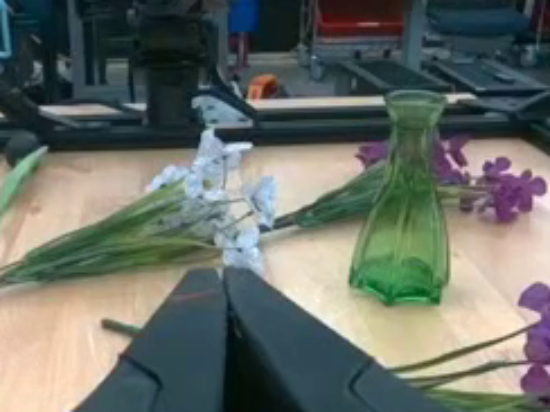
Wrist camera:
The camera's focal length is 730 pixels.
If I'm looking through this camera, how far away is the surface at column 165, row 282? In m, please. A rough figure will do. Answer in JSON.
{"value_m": 0.49}
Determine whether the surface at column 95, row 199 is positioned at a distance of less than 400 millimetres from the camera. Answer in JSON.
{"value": false}
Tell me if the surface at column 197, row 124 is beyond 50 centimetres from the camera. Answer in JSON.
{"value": true}
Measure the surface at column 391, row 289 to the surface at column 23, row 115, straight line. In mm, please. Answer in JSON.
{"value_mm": 430}
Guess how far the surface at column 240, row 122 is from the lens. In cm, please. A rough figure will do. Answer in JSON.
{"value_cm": 77}
